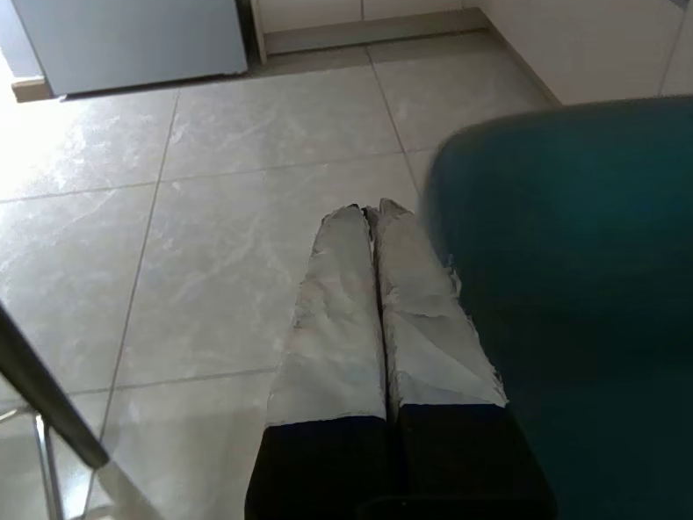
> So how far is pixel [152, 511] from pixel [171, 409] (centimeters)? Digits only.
17
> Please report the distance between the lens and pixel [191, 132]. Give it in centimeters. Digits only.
155
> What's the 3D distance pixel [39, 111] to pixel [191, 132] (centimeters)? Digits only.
56
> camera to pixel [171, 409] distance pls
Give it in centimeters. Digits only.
92
